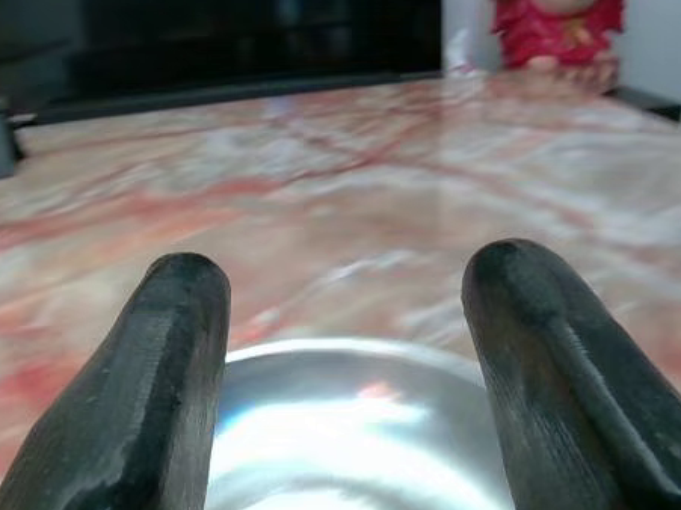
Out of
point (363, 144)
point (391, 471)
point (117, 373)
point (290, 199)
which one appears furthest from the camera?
point (363, 144)

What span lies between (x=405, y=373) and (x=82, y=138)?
0.649 metres

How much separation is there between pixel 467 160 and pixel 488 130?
0.330 feet

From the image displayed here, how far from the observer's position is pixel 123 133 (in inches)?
29.45

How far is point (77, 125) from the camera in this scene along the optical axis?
811 millimetres

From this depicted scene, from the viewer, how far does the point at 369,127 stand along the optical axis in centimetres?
66.5

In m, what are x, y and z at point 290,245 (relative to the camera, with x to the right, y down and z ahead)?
(-0.034, -0.006, 0.416)

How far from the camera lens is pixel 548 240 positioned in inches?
15.55

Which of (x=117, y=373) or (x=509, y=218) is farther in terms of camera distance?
(x=509, y=218)

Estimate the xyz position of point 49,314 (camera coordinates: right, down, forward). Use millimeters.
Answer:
(-174, 36, 356)

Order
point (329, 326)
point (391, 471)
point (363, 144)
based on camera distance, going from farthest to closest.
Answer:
point (363, 144), point (329, 326), point (391, 471)

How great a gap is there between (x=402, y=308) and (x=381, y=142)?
1.034 ft

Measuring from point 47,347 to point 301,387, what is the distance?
165 mm

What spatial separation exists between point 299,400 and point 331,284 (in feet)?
0.416

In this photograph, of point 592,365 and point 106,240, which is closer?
point 592,365

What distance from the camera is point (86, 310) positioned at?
0.356m

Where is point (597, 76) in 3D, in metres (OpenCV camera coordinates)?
(0.558, -0.389, 1.353)

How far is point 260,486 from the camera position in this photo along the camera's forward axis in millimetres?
220

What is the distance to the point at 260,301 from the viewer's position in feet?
1.152

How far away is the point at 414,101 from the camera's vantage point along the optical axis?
2.491 feet

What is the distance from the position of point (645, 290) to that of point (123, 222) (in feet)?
1.207

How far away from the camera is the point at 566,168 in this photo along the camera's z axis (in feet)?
1.676

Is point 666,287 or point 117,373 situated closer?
point 117,373
